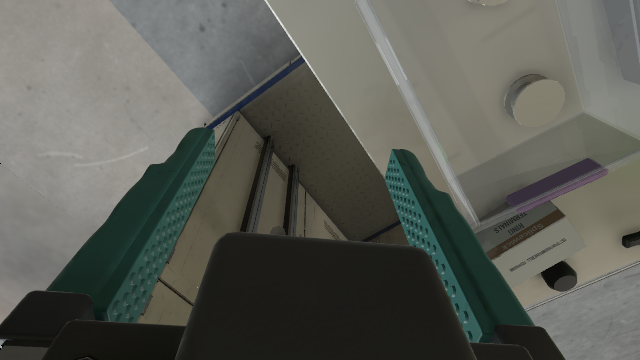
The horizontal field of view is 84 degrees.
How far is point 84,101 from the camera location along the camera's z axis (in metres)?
1.35

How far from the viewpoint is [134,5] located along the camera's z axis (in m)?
1.20

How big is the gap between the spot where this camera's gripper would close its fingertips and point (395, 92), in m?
0.26

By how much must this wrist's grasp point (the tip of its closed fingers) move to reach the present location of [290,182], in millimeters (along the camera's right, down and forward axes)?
(-91, 20, 1030)

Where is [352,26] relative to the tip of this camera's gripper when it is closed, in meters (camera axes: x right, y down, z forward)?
(0.040, -0.142, 0.190)

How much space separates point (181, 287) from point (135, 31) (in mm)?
1043

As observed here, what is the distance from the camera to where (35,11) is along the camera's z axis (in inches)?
47.11

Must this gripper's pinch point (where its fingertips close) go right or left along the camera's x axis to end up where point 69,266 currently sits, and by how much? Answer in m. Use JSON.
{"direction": "left", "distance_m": 0.049}

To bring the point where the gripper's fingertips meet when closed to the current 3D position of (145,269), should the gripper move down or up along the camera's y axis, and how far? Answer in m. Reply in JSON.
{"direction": "down", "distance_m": 0.035}

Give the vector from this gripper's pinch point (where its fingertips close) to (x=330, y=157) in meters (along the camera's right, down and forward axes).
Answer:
(0.046, -0.071, 1.148)

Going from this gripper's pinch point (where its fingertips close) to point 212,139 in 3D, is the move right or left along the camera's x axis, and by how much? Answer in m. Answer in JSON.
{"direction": "left", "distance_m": 0.039}

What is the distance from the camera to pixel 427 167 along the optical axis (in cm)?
44.0

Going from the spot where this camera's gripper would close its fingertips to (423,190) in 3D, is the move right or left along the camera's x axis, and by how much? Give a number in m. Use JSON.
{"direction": "right", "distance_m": 0.046}

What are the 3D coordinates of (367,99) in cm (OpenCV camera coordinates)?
(5.3, -8.9, 39.5)

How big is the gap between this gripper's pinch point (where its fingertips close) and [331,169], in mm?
1174

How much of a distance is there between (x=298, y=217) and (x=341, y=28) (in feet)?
2.71

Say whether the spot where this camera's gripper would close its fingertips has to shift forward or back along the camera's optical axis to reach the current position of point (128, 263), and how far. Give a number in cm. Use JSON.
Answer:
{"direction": "back", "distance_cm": 8.3}

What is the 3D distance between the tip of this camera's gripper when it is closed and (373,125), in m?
0.26

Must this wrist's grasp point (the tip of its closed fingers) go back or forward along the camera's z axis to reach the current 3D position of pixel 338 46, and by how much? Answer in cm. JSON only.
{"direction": "forward", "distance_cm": 19.9}

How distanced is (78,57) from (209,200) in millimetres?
939
